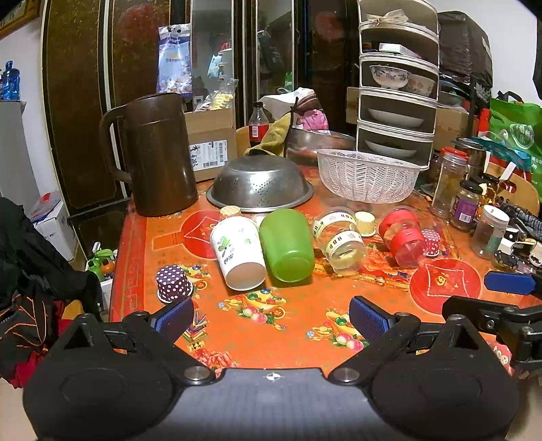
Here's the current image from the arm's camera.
Input: How far away does the spot at pixel x=91, y=215 sit from the point where this was shot?
Output: 0.976 m from the camera.
Input: Let me know the depth of the orange table at x=298, y=326. If something is missing from the image, reply n/a.
Output: The orange table at x=298, y=326 sits about 0.276 m away.
Input: Where in the image do you see a white basket, and how far from the camera (in metres)? If something is missing from the image, reply n/a.
Output: x=368, y=175, 0.428 m
Input: Determine whether the spot at pixel x=222, y=119 is positioned farther from the camera than the spot at pixel x=174, y=37. Answer yes or no.
Output: No.
